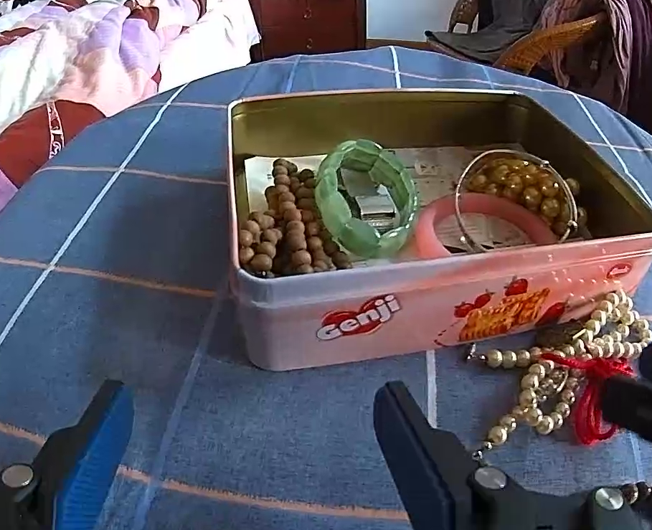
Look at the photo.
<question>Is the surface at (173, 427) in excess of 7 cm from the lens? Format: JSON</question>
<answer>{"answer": true}</answer>
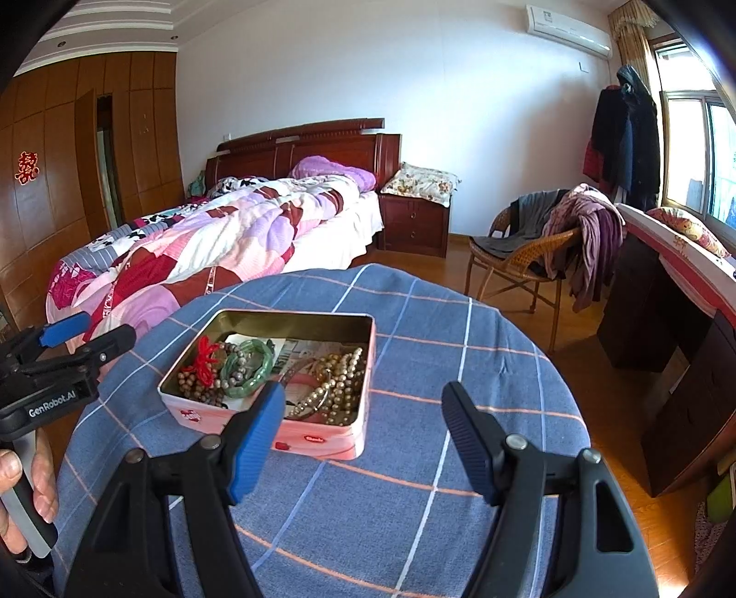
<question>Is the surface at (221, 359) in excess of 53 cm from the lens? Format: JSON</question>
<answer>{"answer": false}</answer>
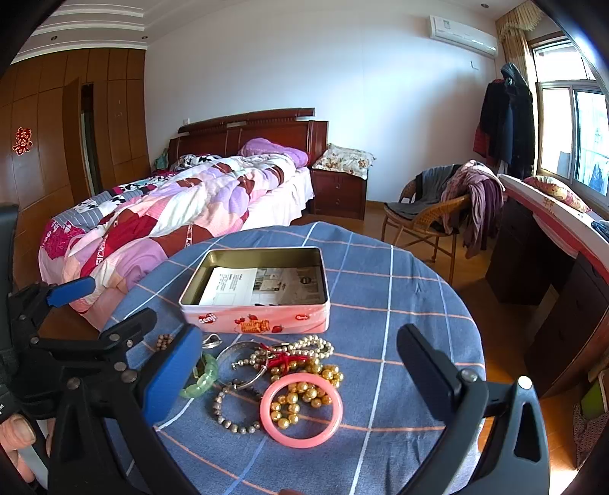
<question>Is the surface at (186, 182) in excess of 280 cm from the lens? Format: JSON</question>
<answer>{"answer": false}</answer>
